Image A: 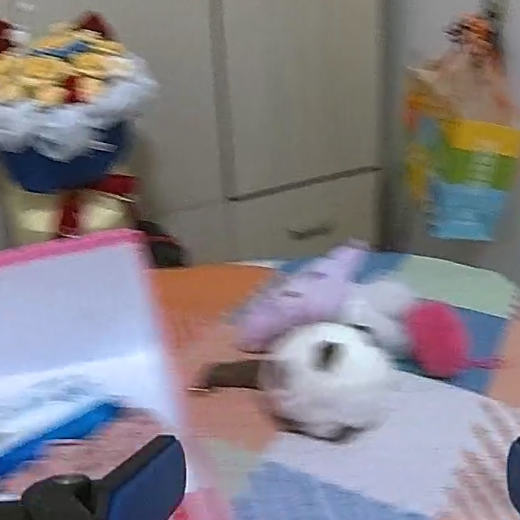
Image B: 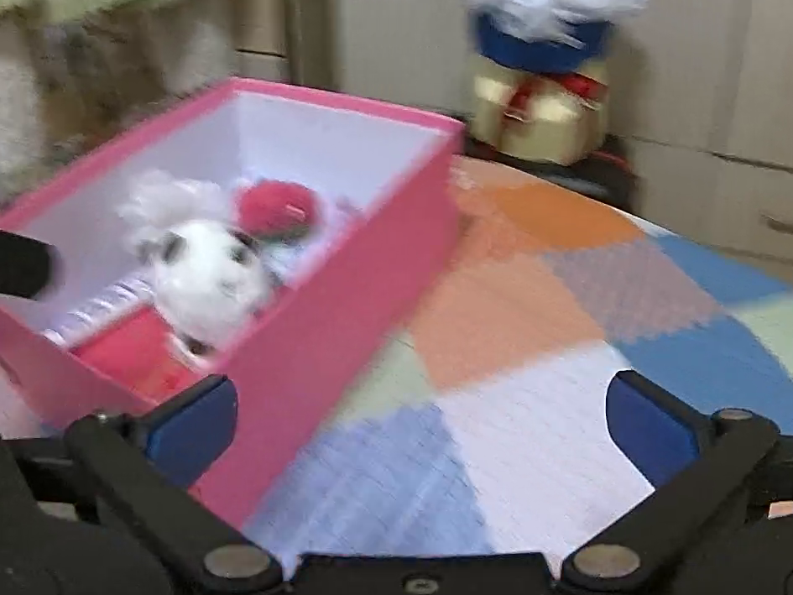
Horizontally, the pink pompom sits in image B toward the left.
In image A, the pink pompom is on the right.
